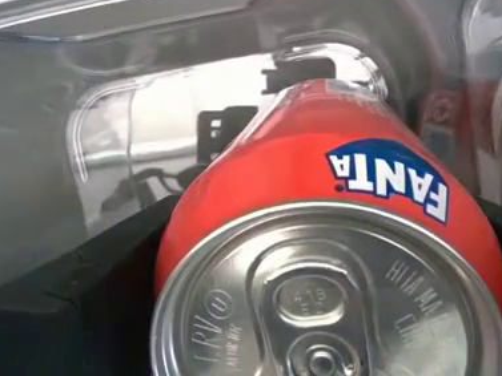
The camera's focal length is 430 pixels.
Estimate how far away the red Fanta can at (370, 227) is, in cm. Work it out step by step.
Actual size ≈ 5.9 cm
Edge pixels: (167, 227), (492, 227)
Size in pixels = 492 - 167 = 325 px
Depth = focal length · actual size / size in pixels = 430 · 5.9 / 325 = 7.8 cm
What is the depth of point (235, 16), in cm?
18.6
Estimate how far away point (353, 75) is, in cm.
19.0
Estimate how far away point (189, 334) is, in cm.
7.4
